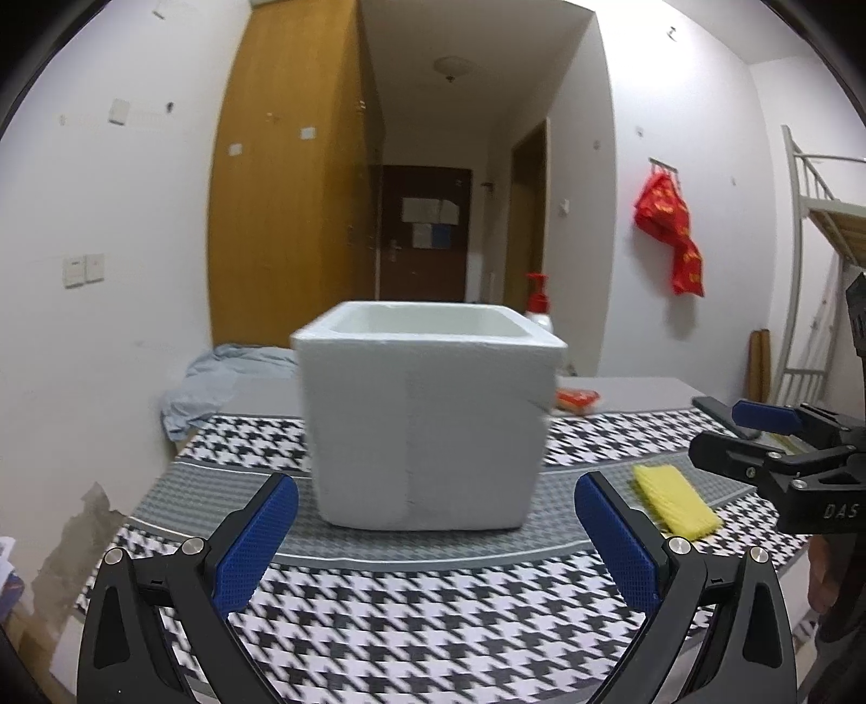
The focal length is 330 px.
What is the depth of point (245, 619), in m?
0.154
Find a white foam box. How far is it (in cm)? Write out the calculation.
Pixel: (427, 411)
Edge pixels: (301, 416), (550, 416)
Size in pixels = 550 - 301 = 249 px
Actual size ≈ 17.3 cm
Distance = focal length * actual size / size in pixels = 330 * 17.3 / 249 = 22.9 cm
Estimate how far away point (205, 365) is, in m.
1.213
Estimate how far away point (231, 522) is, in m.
0.075
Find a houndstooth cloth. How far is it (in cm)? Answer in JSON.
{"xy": [411, 628], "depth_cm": 17.1}
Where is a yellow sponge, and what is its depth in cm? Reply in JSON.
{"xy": [676, 501], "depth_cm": 25.8}
